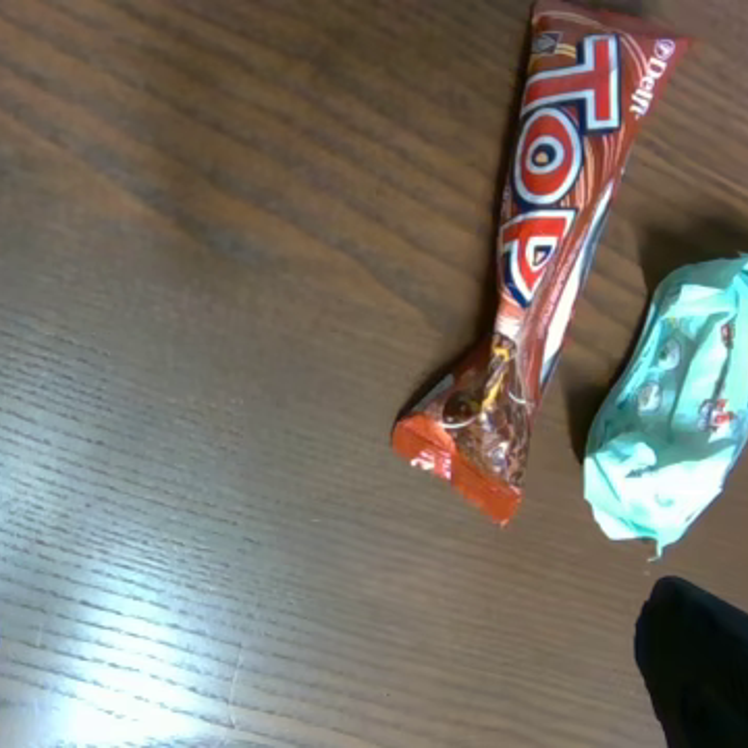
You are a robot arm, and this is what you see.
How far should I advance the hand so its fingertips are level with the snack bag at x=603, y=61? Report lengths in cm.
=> 16.6
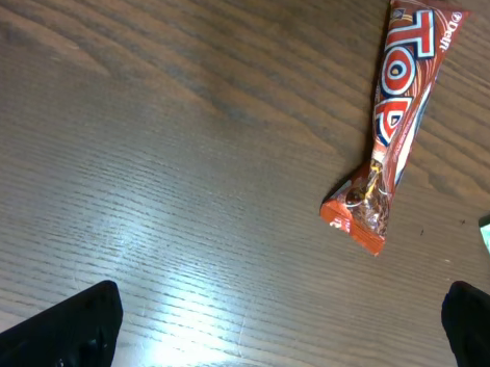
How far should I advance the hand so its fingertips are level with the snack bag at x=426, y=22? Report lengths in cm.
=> 16.6
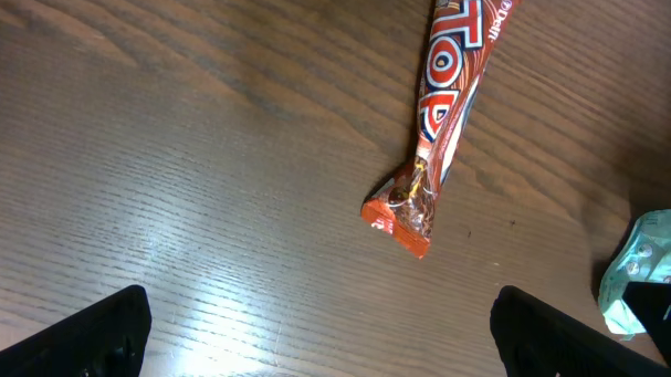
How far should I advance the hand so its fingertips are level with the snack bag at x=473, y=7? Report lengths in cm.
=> 16.8
